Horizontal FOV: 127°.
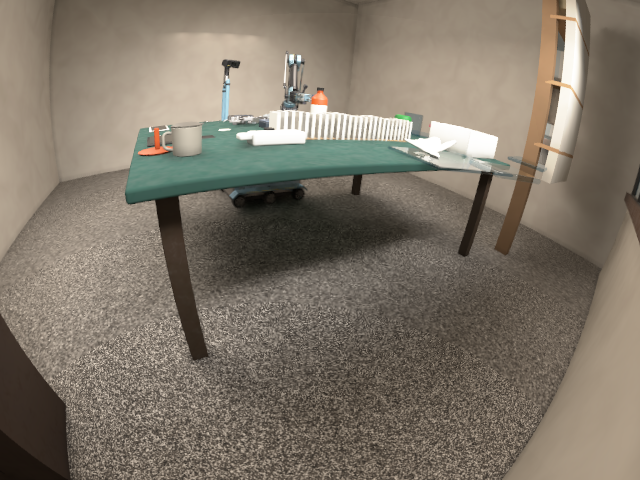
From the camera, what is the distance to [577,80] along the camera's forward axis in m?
1.352

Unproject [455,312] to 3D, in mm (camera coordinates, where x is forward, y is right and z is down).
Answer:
(1431, 741, 396)

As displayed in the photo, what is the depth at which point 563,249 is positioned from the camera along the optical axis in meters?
2.325

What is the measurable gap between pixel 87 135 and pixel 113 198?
153.2 centimetres

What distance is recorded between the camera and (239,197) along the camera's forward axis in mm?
2342

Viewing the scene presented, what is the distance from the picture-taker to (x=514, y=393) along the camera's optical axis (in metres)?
0.939

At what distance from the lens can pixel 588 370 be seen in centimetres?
64.0

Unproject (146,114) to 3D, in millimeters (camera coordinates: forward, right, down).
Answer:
(3277, -2424, -1753)

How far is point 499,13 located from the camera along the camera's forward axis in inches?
87.99

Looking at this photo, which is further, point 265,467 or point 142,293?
point 142,293

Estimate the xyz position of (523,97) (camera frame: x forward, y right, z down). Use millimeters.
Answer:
(2419, 2295, -1607)

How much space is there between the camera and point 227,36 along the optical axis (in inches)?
131.51

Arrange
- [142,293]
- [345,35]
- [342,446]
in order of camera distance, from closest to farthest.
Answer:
[342,446] → [142,293] → [345,35]

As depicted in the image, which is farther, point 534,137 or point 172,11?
point 172,11

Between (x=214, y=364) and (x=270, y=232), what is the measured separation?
1180 millimetres

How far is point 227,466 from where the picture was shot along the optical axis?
2.204 feet

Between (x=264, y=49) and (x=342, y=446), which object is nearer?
(x=342, y=446)

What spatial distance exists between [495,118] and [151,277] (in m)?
3.737

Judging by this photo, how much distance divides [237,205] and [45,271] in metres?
1.634

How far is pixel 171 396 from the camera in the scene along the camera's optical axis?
0.859m

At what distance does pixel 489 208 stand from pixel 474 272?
1.797 meters

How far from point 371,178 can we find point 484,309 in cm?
250.9

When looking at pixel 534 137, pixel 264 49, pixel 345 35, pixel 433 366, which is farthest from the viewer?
pixel 345 35
